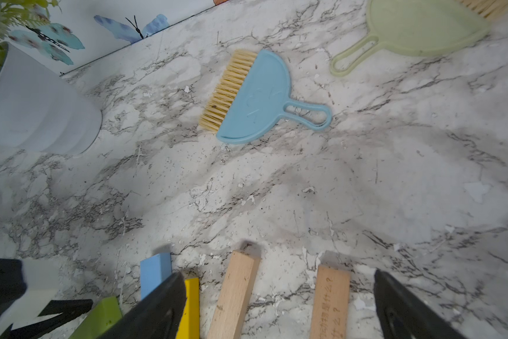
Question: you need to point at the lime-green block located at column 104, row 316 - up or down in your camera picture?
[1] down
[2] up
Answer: 1

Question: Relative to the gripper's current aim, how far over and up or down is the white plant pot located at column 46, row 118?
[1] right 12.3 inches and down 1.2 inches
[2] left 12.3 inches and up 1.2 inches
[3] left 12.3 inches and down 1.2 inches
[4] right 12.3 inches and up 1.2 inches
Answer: 2

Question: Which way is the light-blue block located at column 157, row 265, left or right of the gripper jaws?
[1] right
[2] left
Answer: 2

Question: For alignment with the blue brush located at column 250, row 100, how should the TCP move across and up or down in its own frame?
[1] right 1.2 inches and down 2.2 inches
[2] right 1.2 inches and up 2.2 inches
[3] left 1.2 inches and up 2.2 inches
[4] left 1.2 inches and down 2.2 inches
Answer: 3

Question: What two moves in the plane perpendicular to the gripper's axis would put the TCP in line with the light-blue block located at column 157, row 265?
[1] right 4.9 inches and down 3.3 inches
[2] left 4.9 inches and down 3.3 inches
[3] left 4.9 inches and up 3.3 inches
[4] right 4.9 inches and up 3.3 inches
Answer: 2

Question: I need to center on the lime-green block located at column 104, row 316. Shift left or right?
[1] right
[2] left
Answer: 2

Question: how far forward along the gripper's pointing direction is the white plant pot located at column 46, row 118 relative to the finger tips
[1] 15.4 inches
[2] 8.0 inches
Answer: 2

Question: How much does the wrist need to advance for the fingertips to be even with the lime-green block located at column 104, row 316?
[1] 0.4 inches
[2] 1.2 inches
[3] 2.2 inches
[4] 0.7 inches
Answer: 3

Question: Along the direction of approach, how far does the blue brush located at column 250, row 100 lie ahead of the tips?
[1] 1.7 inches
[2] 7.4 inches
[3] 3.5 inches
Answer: 2

